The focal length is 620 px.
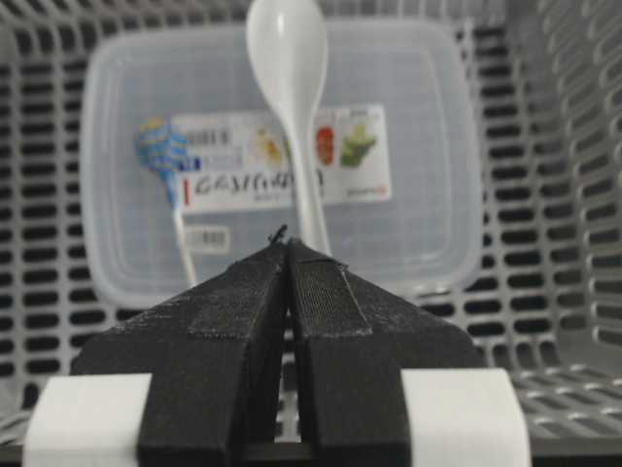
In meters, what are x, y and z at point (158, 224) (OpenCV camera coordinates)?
(-0.073, -0.003, 0.321)

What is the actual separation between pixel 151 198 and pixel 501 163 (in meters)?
0.227

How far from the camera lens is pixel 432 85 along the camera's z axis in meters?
0.334

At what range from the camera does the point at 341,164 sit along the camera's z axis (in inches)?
12.80

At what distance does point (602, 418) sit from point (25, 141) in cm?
35.1

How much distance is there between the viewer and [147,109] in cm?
33.2

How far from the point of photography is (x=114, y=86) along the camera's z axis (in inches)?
13.18

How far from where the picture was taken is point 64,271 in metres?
0.370

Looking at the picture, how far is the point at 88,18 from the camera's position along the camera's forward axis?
0.387 metres

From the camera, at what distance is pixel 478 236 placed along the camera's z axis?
319 millimetres

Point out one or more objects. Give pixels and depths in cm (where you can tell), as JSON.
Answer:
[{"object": "clear plastic box", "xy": [428, 125]}, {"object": "chinese spoon", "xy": [289, 89], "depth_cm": 29.9}]

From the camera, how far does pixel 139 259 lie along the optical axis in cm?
31.8

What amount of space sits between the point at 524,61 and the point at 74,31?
29.6 cm

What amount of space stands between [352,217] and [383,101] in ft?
0.216

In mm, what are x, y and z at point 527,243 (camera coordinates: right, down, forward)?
(147, 9, 398)

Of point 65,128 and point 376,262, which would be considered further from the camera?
point 65,128

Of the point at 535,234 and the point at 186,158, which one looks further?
the point at 535,234
